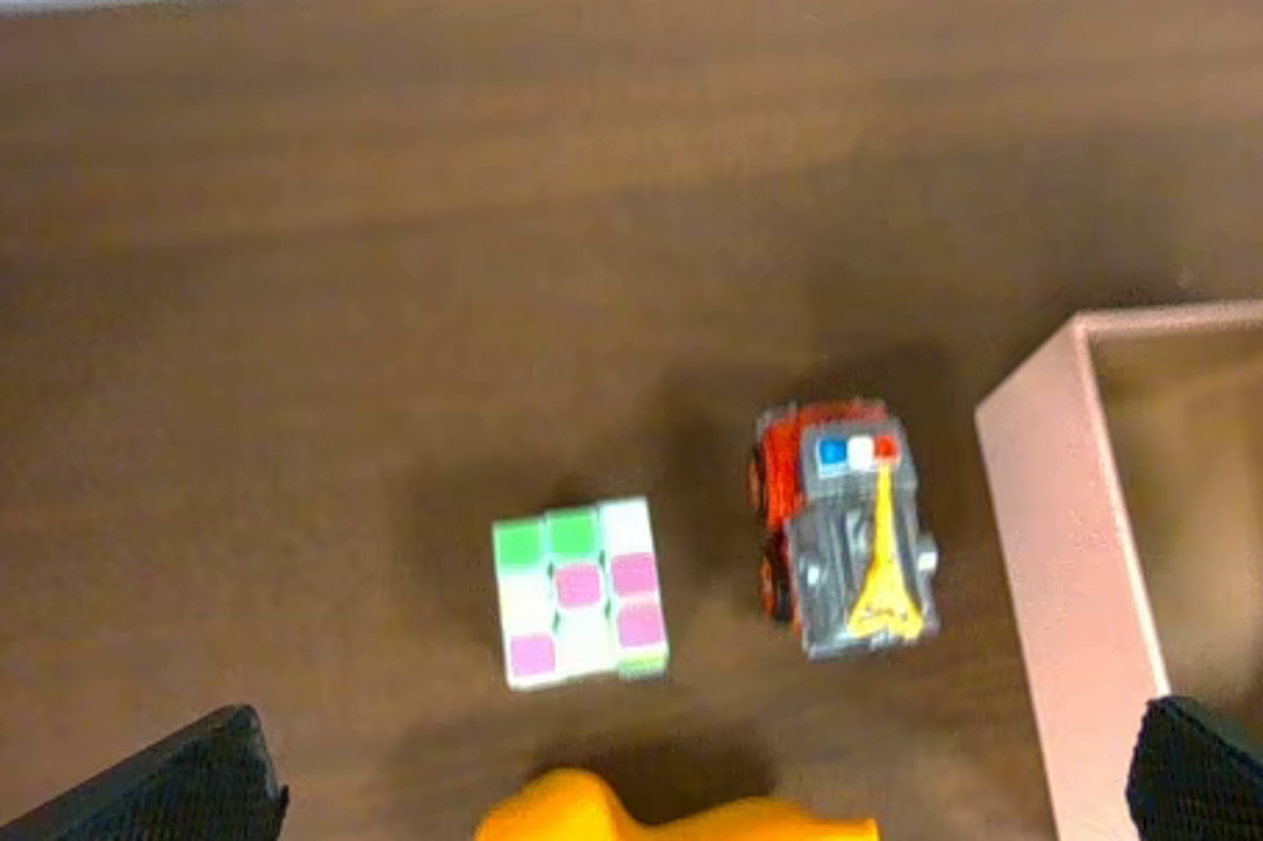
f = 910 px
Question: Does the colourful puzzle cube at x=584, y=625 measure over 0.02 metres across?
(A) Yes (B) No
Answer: A

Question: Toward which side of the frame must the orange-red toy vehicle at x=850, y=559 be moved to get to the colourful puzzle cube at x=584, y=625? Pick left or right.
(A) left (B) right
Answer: A

